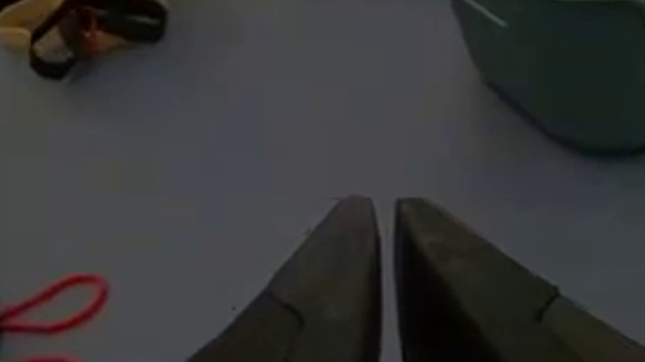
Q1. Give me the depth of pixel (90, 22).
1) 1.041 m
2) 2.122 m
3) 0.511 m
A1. 3) 0.511 m

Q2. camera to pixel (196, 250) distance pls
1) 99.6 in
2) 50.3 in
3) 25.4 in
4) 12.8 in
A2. 4) 12.8 in

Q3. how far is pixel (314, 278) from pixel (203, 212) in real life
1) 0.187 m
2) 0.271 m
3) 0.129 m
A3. 2) 0.271 m

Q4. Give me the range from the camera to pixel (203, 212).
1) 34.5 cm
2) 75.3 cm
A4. 1) 34.5 cm

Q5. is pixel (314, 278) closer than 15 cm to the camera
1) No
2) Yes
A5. 2) Yes

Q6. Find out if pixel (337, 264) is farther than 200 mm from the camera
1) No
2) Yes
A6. 1) No

